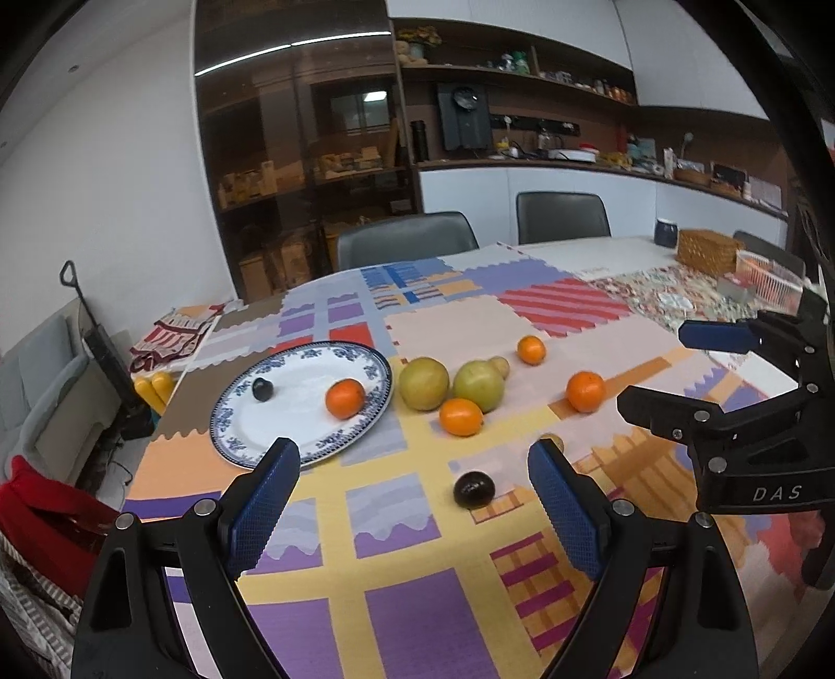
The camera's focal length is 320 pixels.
A card covers exactly one half of the image, right or left. Which half must it be if the blue-rimmed plate at [245, 425] is showing?
Right
Which direction of camera yaw, right or left, would bring the blue-rimmed plate at [245, 425] closer to the middle of the image?
Left
